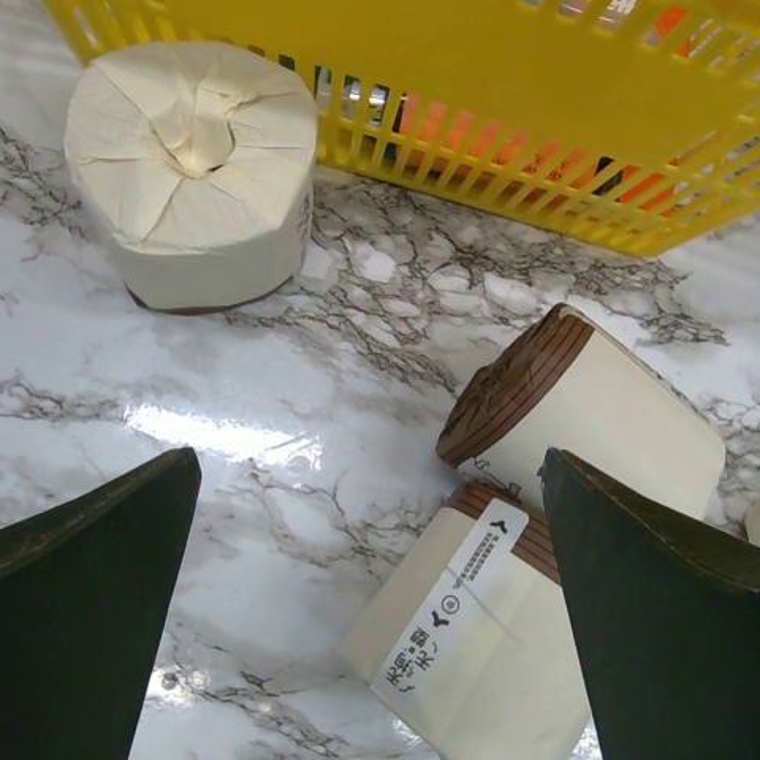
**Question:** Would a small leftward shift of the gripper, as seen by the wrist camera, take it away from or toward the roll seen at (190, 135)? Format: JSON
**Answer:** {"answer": "toward"}

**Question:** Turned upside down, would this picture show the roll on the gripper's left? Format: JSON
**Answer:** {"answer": "no"}

